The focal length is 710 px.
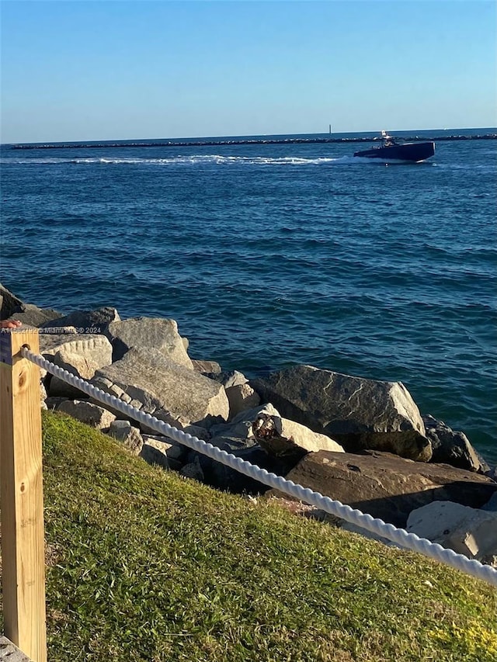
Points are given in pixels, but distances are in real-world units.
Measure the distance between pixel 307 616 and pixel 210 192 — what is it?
141 feet

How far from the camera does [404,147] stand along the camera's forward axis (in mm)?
68812

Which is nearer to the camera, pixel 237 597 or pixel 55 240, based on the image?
pixel 237 597

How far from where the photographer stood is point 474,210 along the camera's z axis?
3319 centimetres

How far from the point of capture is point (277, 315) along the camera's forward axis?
16531 millimetres

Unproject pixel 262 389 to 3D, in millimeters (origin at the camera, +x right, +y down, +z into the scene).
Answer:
(201, 824, 9891)

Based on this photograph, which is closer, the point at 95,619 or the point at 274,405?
the point at 95,619

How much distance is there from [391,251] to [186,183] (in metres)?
31.7

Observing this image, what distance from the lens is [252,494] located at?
6.51m

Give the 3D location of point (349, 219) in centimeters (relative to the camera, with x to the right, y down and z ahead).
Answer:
(450, -496, 3144)

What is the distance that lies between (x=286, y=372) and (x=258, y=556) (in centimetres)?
573

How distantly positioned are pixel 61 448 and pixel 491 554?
11.6 ft

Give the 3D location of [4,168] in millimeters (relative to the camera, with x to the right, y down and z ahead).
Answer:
(-26321, -17492, 76375)

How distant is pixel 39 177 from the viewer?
60812mm

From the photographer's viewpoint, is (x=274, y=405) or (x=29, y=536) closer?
(x=29, y=536)

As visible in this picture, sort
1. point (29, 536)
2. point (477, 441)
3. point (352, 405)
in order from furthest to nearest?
point (477, 441)
point (352, 405)
point (29, 536)

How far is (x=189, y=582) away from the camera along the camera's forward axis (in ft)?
13.0

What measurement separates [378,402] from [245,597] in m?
5.17

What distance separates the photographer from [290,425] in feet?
24.0

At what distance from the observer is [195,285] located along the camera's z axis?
19328 millimetres

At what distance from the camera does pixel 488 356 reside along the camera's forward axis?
13.5 metres

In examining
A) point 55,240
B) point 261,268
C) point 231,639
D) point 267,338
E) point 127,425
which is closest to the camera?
point 231,639

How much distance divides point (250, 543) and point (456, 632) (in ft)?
4.36
